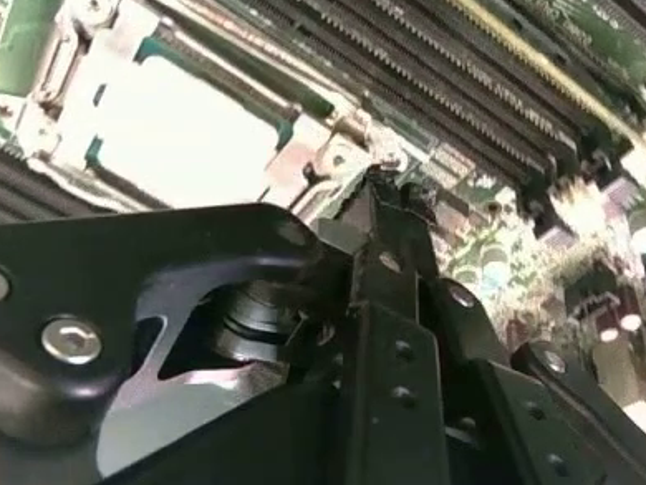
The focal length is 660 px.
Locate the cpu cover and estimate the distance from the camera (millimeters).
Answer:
(101, 28), 158 millimeters

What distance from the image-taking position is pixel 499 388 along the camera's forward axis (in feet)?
0.302

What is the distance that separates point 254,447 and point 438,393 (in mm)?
26

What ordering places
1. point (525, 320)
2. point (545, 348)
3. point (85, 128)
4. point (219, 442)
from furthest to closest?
1. point (525, 320)
2. point (85, 128)
3. point (545, 348)
4. point (219, 442)

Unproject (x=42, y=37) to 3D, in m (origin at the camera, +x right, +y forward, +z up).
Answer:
(-0.072, 0.169, 0.052)

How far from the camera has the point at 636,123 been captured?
0.462 feet

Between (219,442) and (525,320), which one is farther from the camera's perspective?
(525,320)

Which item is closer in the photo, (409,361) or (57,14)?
(409,361)

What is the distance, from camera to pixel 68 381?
0.218ft

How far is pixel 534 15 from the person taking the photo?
0.469 ft

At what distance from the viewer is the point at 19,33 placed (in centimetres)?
16.9

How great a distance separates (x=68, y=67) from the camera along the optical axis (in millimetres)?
167

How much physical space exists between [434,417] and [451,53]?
0.317 feet

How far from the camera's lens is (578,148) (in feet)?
0.511

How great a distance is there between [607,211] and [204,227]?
3.99 inches

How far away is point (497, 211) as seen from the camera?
0.182 metres

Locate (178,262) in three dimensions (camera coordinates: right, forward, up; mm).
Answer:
(-20, 90, -3)

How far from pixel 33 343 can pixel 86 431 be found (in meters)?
0.011
